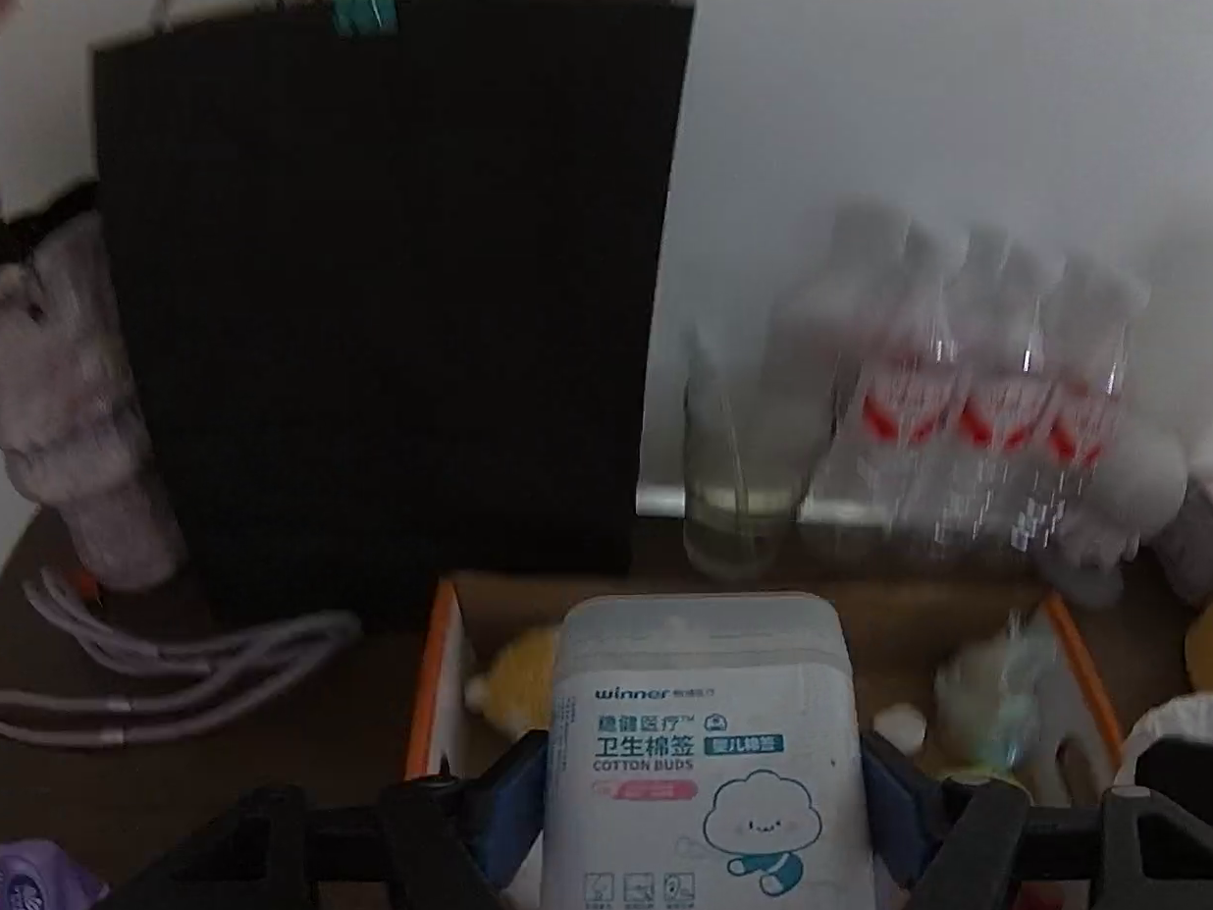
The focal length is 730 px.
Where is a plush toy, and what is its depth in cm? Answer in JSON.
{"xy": [510, 695], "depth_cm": 32.1}
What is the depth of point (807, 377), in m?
0.406
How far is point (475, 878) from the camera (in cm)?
7.4
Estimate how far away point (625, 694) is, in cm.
12.1
